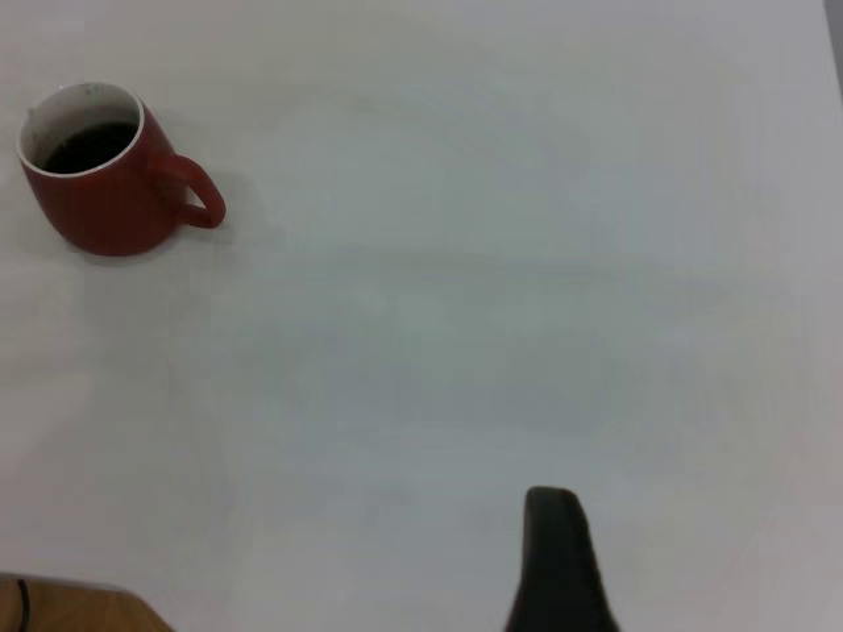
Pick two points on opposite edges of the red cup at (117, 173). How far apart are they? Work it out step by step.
True span ≈ 10.2 cm
Edges: (56, 230), (163, 132)
Span in the image = √((163 − 56)² + (230 − 132)²) = 145 px
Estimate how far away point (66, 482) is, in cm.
48.6
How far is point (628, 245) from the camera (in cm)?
57.5
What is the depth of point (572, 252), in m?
0.57
